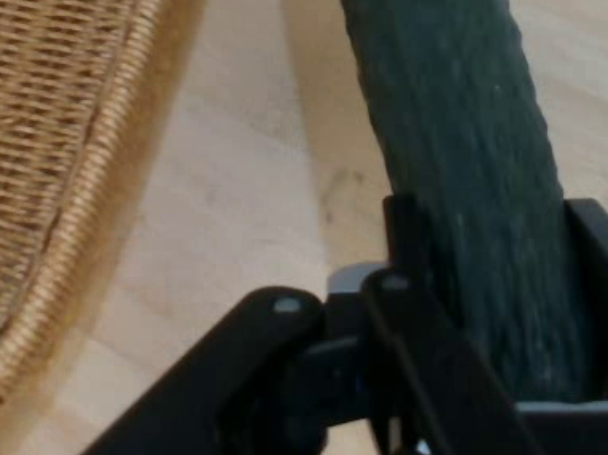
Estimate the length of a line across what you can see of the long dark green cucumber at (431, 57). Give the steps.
Real size ≈ 3.3 cm
Edges: (358, 78), (519, 33)
Size in pixels = sqrt((519 - 358)^2 + (78 - 33)^2) = 167 px
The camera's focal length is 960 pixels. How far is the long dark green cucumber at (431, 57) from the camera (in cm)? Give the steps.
Distance from the camera = focal length * real size / size in pixels = 960 * 3.3 / 167 = 19.0 cm
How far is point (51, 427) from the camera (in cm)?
33.8
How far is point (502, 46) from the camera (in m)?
0.181
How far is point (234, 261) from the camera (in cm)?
35.2
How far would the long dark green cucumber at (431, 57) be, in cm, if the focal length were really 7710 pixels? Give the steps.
Distance from the camera = focal length * real size / size in pixels = 7710 * 3.3 / 167 = 152.4 cm
